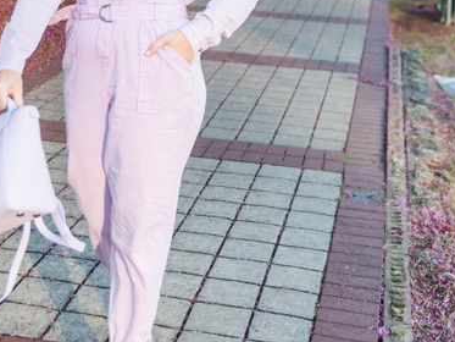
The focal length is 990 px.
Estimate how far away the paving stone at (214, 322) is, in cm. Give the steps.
Edges: (189, 315), (248, 324)
Real size ~ 23.5 cm
Size in pixels = sqrt((248 - 189)**2 + (324 - 315)**2) = 60 px
Distance = focal length * real size / size in pixels = 990 * 23.5 / 60 = 387.8 cm
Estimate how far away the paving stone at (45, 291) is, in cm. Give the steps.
Edges: (14, 288), (73, 297)
Real size ~ 24.4 cm
Size in pixels = sqrt((73 - 14)**2 + (297 - 288)**2) = 60 px
Distance = focal length * real size / size in pixels = 990 * 24.4 / 60 = 402.6 cm
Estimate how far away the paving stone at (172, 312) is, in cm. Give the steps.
Edges: (157, 309), (185, 315)
Real size ~ 11.1 cm
Size in pixels = sqrt((185 - 157)**2 + (315 - 309)**2) = 29 px
Distance = focal length * real size / size in pixels = 990 * 11.1 / 29 = 378.9 cm
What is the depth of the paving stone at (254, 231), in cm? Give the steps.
Edges: (230, 230), (277, 237)
Real size ~ 23.4 cm
Size in pixels = sqrt((277 - 230)**2 + (237 - 230)**2) = 48 px
Distance = focal length * real size / size in pixels = 990 * 23.4 / 48 = 482.6 cm
